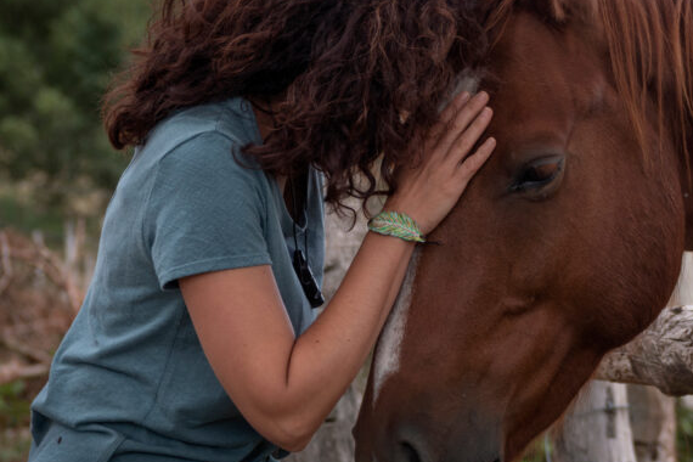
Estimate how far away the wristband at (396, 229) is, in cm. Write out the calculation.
Edge pixels: (368, 224), (425, 239)
Real span ≈ 6.2 cm
Span in pixels = √((425 - 368)² + (239 - 224)²) = 59 px
Focal length ≈ 3290 px
Distance = focal length · real span / span in pixels = 3290 · 6.2 / 59 = 345.7 cm
